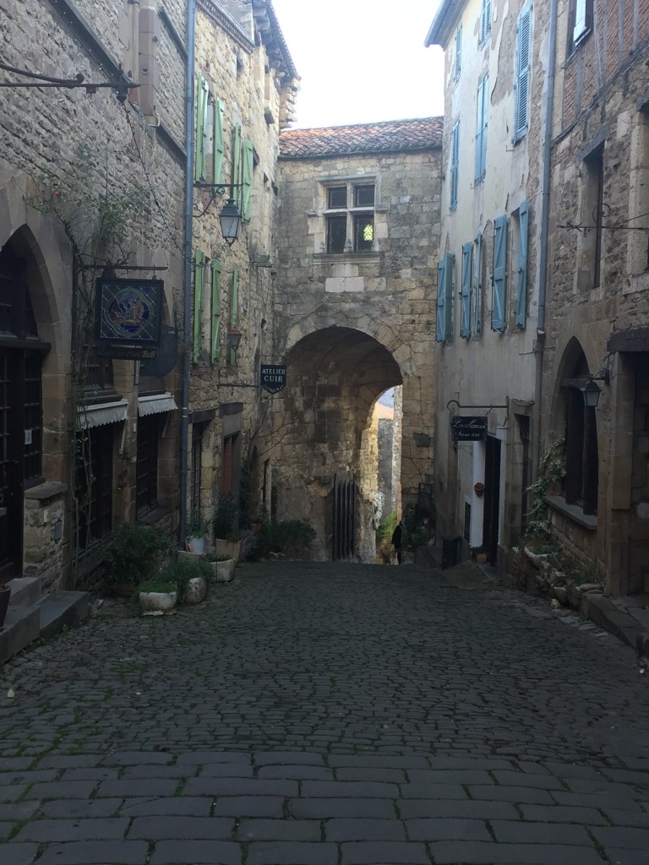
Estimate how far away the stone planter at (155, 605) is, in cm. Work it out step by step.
Opposite edges: (138, 603), (177, 602)
True size ≈ 35.5 cm
Size in the image = √((177 − 138)² + (603 − 602)²) = 39 px
Focal length ≈ 880 px
Depth = focal length × true size ÷ size in the image = 880 × 35.5 ÷ 39 = 801.0 cm
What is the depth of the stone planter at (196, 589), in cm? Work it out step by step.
Opposite edges: (195, 577), (195, 604)
True size ≈ 27.9 cm
Size in the image = 604 − 577 = 27 px
Depth = focal length × true size ÷ size in the image = 880 × 27.9 ÷ 27 = 909.3 cm
